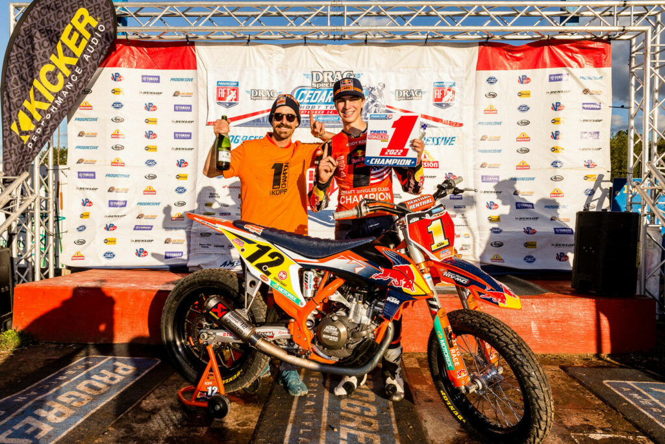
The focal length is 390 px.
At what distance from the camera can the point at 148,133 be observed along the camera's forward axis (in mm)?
6234

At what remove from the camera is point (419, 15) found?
5633 millimetres

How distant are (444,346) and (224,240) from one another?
4627 millimetres

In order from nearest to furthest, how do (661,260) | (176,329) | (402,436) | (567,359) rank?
(402,436) < (176,329) < (567,359) < (661,260)

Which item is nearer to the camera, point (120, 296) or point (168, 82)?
point (120, 296)

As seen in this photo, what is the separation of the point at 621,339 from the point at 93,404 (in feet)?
16.4

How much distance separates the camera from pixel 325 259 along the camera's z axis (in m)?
2.54

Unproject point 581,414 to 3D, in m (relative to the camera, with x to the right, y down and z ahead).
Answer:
(1.88, 1.45, 2.91)

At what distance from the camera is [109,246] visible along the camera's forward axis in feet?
20.1

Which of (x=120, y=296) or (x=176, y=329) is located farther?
(x=120, y=296)

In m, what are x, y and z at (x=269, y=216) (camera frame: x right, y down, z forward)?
(-0.54, -0.05, 3.33)

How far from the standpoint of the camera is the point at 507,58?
20.0ft

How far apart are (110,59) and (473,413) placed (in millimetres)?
6911

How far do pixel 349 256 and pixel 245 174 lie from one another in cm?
144

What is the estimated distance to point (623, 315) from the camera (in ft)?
13.3

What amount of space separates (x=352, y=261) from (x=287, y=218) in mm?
1065

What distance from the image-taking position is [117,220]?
617cm

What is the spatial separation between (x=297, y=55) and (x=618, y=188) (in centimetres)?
574

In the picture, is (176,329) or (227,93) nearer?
(176,329)

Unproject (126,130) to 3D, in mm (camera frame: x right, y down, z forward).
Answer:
(-3312, -1460, 6199)

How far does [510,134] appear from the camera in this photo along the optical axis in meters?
6.15

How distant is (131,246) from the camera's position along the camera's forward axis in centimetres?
616

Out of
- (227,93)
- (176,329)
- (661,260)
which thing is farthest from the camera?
(227,93)
